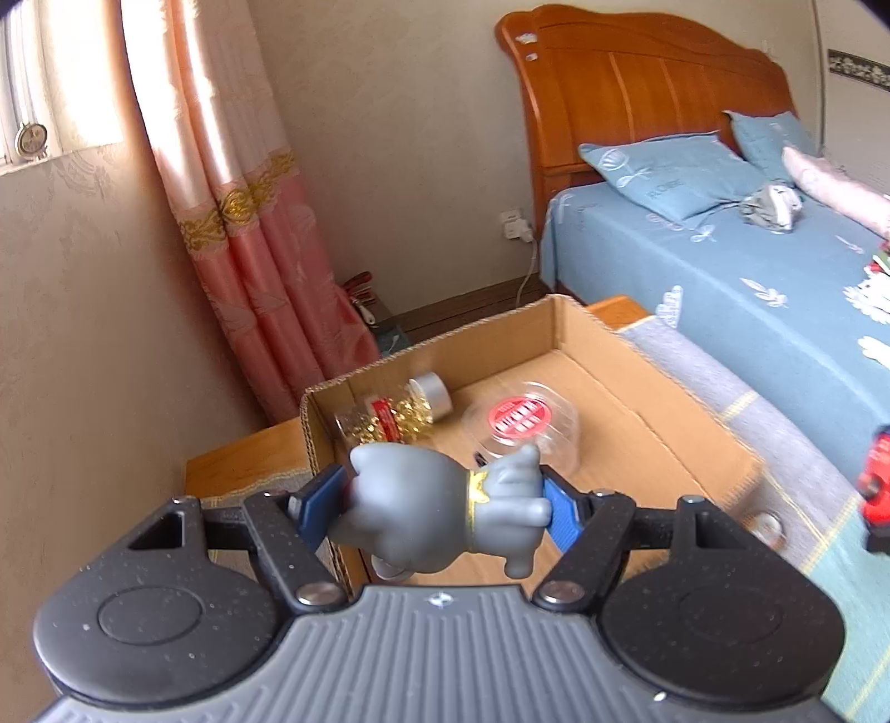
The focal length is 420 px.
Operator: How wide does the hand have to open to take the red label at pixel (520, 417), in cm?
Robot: 4.5 centimeters
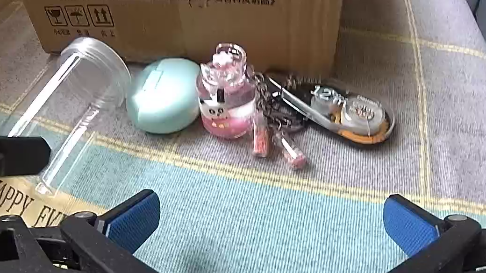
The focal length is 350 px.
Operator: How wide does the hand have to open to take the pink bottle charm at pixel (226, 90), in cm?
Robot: 3.2 centimeters
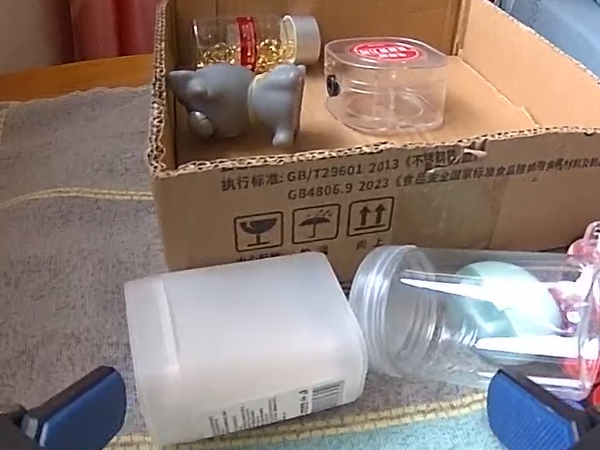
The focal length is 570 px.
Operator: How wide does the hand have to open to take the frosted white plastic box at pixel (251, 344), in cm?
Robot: 8.1 centimeters
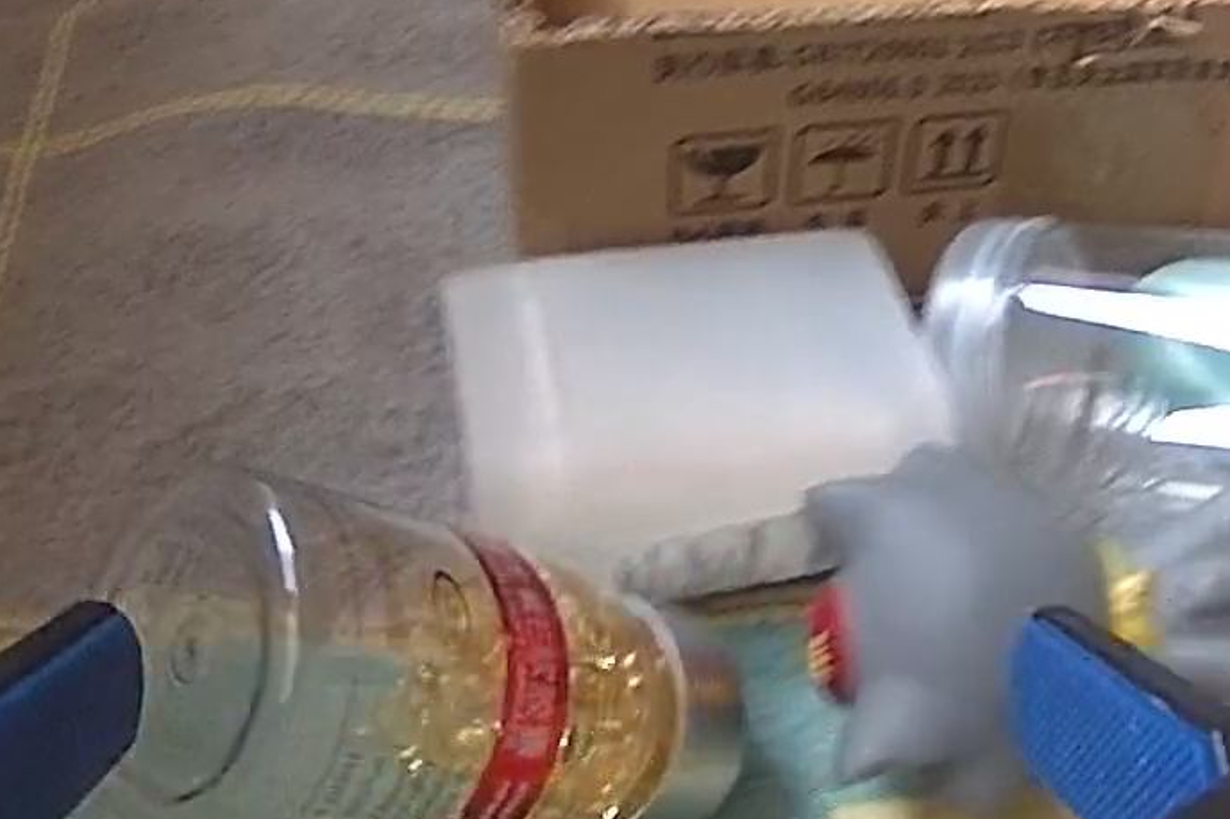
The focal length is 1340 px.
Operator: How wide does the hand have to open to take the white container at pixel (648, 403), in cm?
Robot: 8.2 centimeters
